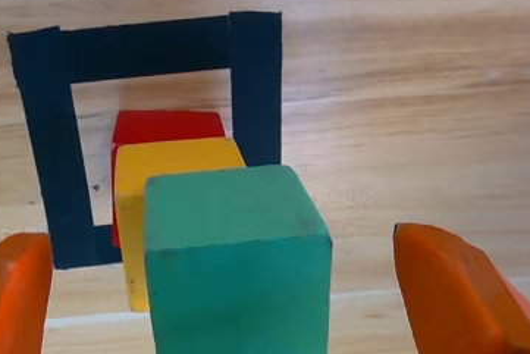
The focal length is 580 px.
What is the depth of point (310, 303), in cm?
12.2
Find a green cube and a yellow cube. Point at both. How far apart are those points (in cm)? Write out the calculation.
Green cube: pixel (237, 238), depth ≈ 11.7 cm
Yellow cube: pixel (141, 162), depth ≈ 18.0 cm
Offset in the image plane ≈ 3.2 cm
Depth offset = 18.0 − 11.7 = 6.3 cm
Straight-line distance = √(offset in the image plane² + depth offset²) = √(3.2² + 6.3²) = 7.1 cm
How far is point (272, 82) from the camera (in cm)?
22.7
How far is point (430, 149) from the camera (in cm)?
24.3
